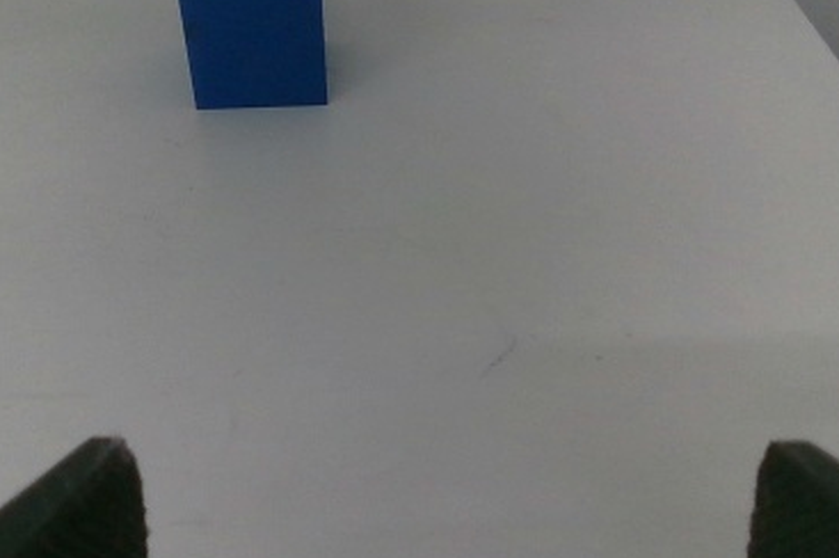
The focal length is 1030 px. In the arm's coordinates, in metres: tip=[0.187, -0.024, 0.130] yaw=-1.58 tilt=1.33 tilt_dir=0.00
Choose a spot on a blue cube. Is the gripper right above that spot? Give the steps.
Blue cube: at (254, 14)
Going straight down, the gripper lands: below the image
Error right in the image ≈ -0.058 m
Error up in the image ≈ 0.269 m
Image right, in the arm's axes = (cos(yaw), sin(yaw)) = (cos(-1.58), sin(-1.58)) = (-0.009, -1.000)
Image up, in the arm's axes = (-sin(yaw), cos(yaw)) = (1.000, -0.009)
Move = error right × image right + error up × image up = -0.058 × (-0.009, -1.000) + 0.269 × (1.000, -0.009) = (0.270, 0.056) m
New position = tip + move = (0.187, -0.024) + (0.270, 0.056) = (0.457, 0.032) m
Distance to move = √(0.270² + 0.056²) = 0.276 m
Lined up (within 0.02 m)? 0.276 ≥ 0.02, so no
